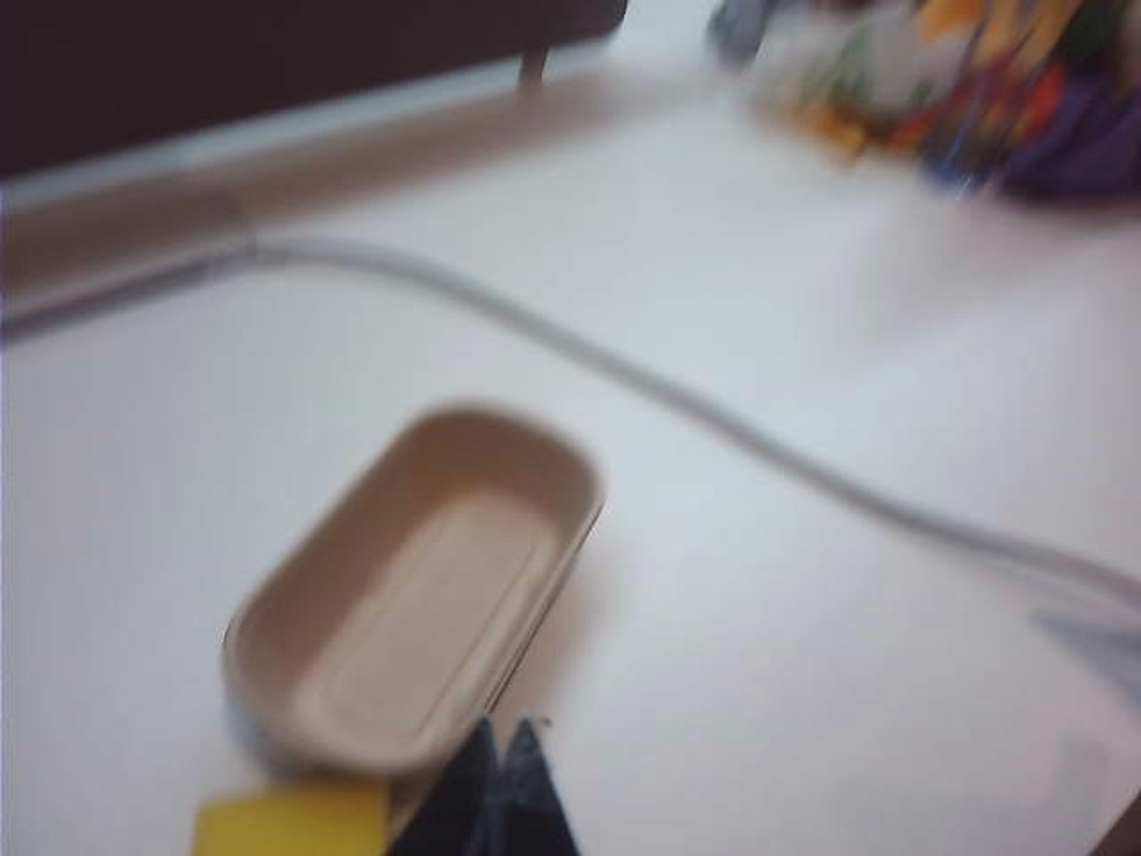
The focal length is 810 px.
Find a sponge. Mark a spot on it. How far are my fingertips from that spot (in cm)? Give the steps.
Where the fingertips would meet: at (506, 754), depth: about 9.5 cm
Sponge: at (289, 826), depth: about 30.1 cm
Forward = object depth - fingertip depth = 30.1 - 9.5 = 20.6 cm
Right of the fingertips: about -10.0 cm
Down from the fingertips: about 10.9 cm
Total distance = sqrt(forward^2 + right^2 + down^2) = sqrt(20.6^2 + (-10.0)^2 + 10.9^2) = 25.4 cm
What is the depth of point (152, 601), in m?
0.39
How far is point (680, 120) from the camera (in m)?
0.76
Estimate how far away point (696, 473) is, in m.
0.47
